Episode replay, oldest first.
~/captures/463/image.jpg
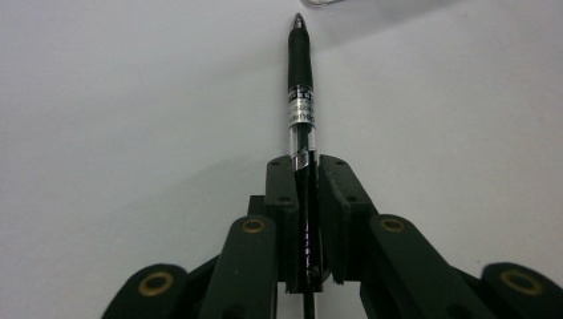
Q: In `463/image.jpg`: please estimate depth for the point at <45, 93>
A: approx. 13.0 cm
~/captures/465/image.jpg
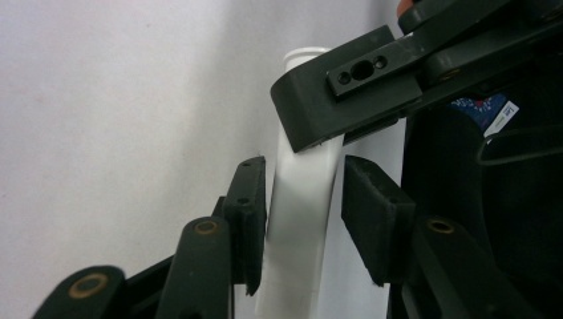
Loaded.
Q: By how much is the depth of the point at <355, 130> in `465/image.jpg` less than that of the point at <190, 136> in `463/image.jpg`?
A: 2.3 cm
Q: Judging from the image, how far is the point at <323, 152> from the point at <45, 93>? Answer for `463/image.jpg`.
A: approx. 13.0 cm
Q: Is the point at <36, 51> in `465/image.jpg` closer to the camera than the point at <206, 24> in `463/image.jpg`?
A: yep
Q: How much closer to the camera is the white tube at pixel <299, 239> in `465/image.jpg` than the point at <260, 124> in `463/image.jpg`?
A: 4.2 cm
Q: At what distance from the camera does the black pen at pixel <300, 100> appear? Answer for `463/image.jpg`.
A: approx. 11.8 cm
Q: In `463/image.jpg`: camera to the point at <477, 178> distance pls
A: approx. 14.0 cm
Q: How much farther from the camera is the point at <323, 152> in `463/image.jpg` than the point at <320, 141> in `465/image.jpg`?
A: 5.1 cm
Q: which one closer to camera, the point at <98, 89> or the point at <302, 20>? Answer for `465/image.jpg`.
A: the point at <98, 89>
